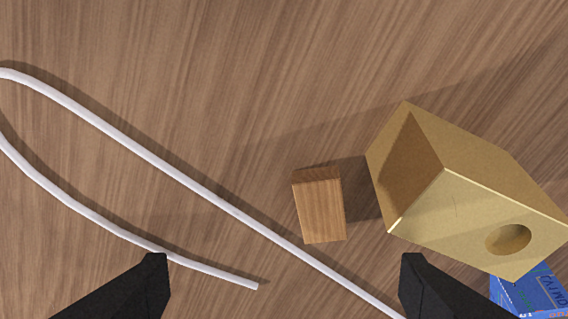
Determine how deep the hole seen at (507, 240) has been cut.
About 0.2 in.
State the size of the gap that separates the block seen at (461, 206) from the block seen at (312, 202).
About 0.6 in.
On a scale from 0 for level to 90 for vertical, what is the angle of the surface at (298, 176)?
About 90°.
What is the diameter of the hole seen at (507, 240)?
About 0.6 in.
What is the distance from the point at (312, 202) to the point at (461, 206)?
About 2.9 in.
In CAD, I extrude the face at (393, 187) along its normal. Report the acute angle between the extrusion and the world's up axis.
About 90°.
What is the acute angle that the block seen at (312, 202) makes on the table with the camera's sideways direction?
About 79°.
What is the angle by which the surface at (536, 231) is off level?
About 1°.
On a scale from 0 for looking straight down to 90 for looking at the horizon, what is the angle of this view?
About 33°.
